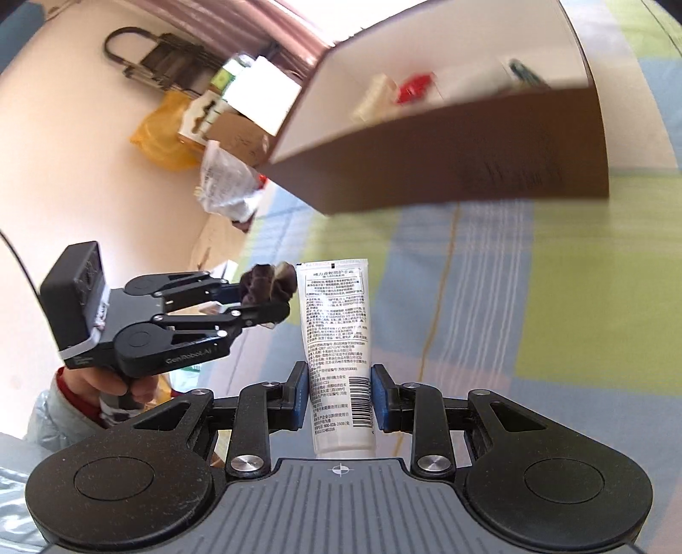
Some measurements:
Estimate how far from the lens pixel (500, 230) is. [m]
0.241 metres
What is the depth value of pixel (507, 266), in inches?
8.9 inches
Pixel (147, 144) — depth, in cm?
127.3 centimetres
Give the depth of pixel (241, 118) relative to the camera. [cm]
107.0 centimetres
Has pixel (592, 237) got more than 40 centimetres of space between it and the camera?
No
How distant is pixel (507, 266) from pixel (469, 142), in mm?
101 millimetres
